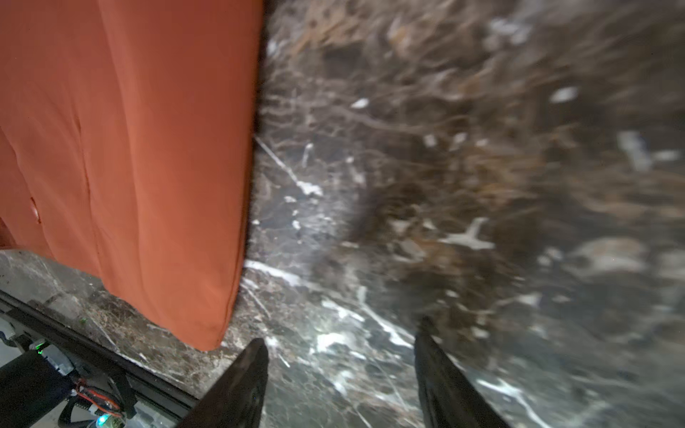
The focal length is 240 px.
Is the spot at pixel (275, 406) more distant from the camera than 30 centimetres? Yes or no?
No
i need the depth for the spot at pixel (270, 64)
Approximately 8.0 centimetres
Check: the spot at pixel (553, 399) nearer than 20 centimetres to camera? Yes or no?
Yes
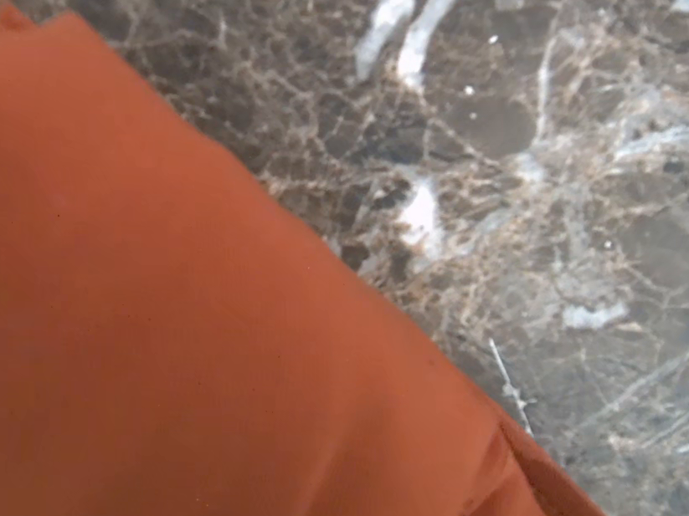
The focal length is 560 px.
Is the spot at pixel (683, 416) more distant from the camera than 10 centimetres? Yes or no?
Yes
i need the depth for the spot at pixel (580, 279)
Approximately 13.0 centimetres
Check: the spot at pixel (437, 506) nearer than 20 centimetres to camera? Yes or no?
Yes
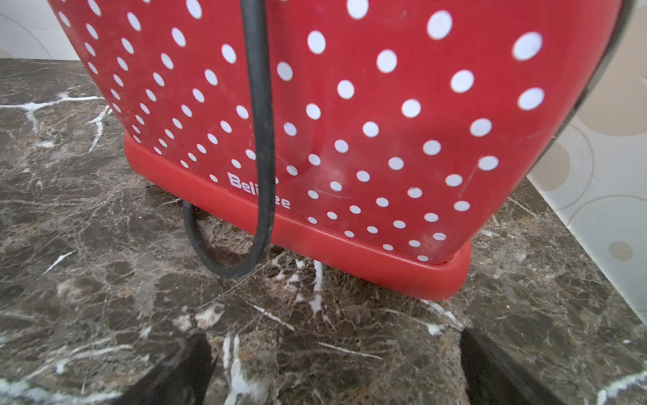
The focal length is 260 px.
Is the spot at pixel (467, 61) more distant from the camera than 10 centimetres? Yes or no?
No
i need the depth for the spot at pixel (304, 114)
Approximately 10.5 centimetres
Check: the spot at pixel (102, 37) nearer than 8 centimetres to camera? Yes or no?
No
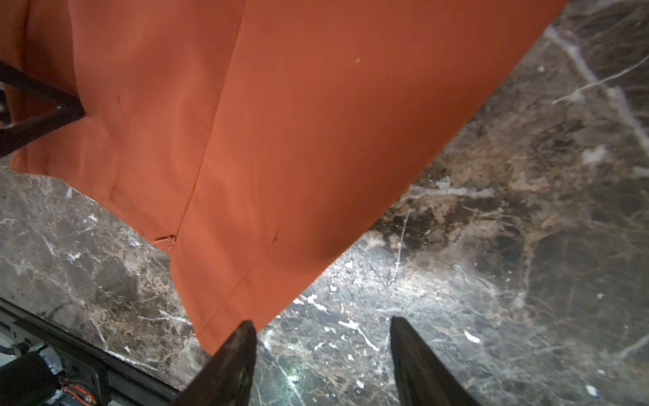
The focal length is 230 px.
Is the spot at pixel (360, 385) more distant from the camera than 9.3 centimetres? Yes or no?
Yes
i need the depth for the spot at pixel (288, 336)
Approximately 17.8 centimetres
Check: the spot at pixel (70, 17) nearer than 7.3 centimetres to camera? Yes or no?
No
